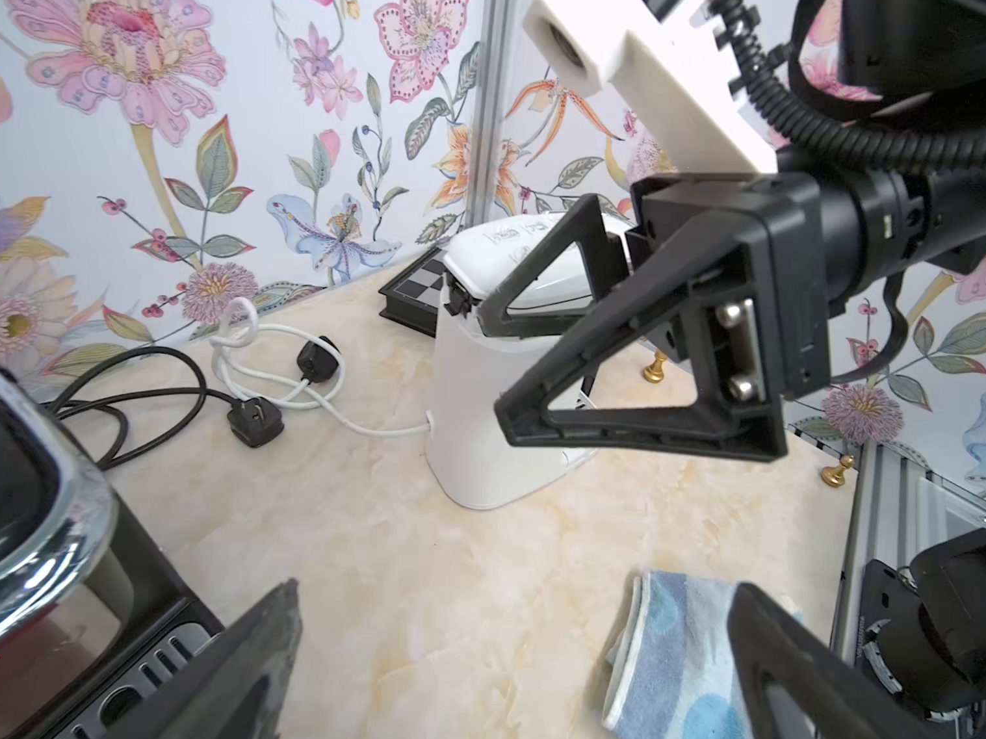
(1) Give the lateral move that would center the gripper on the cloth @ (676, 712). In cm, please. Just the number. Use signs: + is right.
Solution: 11.9
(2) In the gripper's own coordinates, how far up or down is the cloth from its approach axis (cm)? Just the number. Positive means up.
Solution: -27.5
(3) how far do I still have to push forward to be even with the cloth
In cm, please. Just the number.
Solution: 11.7
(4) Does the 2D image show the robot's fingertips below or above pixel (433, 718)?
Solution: above
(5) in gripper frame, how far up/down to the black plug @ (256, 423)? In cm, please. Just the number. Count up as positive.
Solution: -15.8
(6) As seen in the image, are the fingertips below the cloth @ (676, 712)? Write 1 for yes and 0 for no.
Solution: 0
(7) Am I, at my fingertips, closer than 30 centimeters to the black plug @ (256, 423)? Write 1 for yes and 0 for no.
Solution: 0
